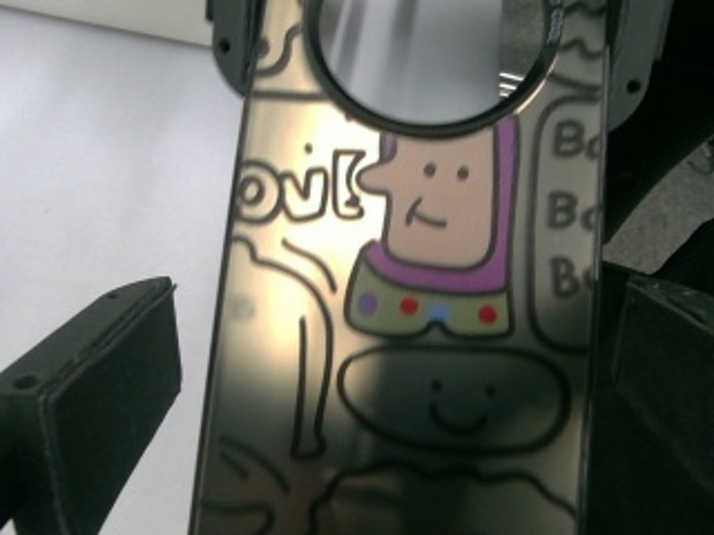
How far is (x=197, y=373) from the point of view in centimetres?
18.1

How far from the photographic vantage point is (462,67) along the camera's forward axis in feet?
0.324

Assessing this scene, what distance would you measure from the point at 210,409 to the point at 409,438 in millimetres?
34

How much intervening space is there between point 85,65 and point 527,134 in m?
0.235

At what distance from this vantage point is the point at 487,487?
7.9 cm

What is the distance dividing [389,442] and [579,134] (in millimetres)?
68

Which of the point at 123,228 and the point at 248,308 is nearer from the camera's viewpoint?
the point at 248,308

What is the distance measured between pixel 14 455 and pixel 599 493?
221 mm

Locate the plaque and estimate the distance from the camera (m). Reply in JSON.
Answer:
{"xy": [409, 335], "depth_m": 0.085}

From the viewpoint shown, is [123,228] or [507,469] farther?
[123,228]

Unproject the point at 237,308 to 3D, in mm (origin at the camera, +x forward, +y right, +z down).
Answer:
(85, -21, 7)

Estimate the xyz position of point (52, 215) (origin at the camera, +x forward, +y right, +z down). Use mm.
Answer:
(200, -129, -22)

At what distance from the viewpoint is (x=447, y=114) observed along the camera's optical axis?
9.6 centimetres

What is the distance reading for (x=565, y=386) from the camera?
8.3 centimetres

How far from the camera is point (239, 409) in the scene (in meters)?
0.081

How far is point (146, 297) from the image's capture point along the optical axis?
7.8 centimetres

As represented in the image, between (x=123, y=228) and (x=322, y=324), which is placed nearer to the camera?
(x=322, y=324)

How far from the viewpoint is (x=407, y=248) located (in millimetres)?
88
